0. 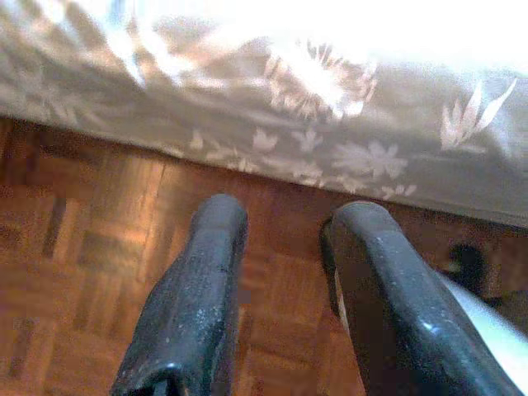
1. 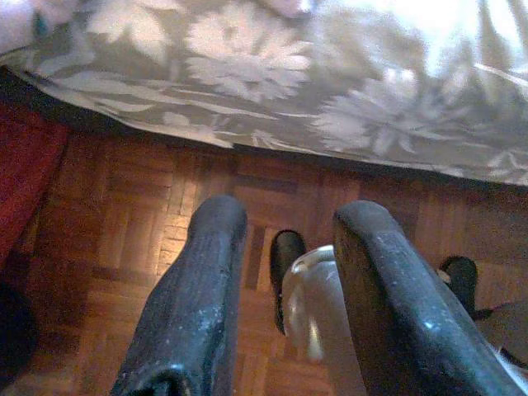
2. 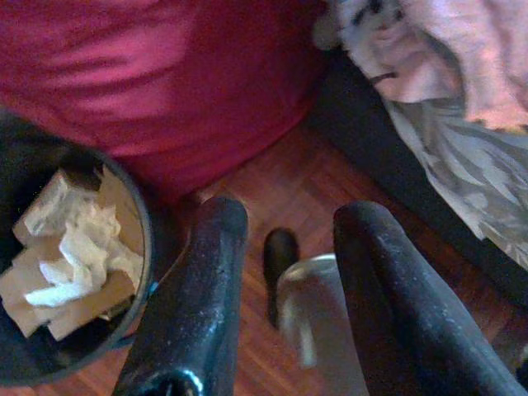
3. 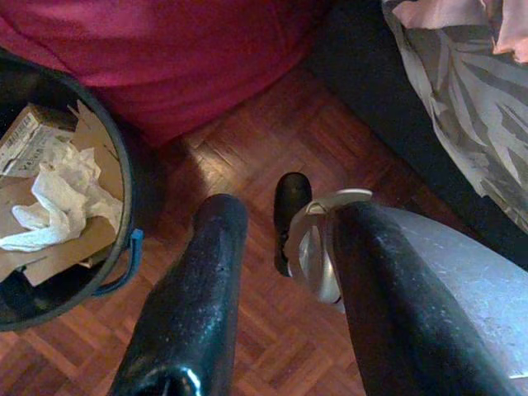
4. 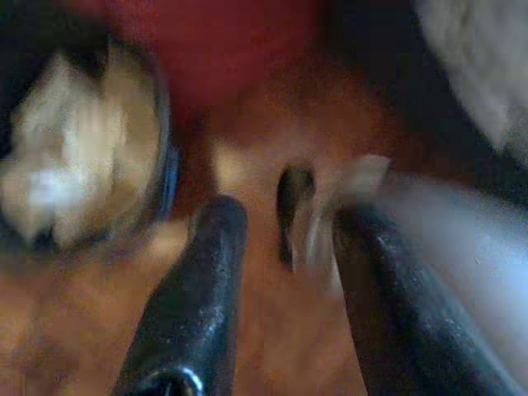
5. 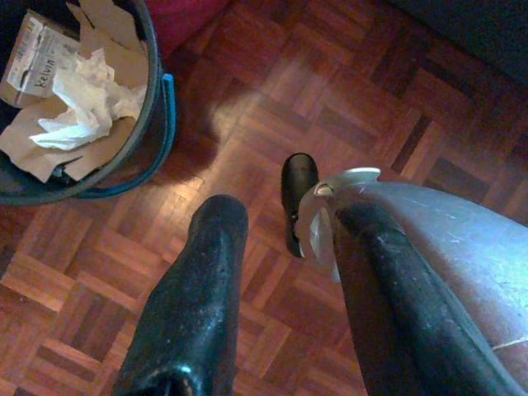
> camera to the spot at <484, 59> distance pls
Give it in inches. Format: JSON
{"result_in": 23.5}
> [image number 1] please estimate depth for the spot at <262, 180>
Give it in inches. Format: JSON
{"result_in": 27.2}
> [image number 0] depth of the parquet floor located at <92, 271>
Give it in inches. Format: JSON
{"result_in": 26.0}
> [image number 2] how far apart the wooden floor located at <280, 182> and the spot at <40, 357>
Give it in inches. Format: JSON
{"result_in": 18.3}
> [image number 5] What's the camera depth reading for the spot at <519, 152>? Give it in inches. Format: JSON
{"result_in": 25.8}
